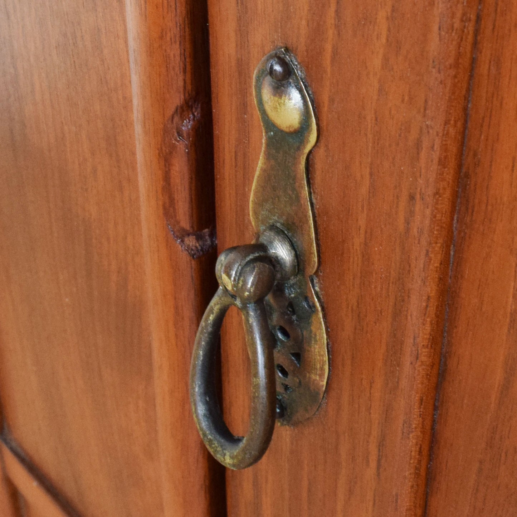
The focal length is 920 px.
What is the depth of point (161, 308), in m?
0.250
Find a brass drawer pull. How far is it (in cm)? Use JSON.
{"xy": [271, 281], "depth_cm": 20.6}
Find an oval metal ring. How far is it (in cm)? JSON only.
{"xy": [260, 383], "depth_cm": 21.0}
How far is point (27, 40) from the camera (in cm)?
26.7
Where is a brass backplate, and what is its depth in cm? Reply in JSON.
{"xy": [298, 226], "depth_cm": 21.0}
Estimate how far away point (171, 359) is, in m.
0.255
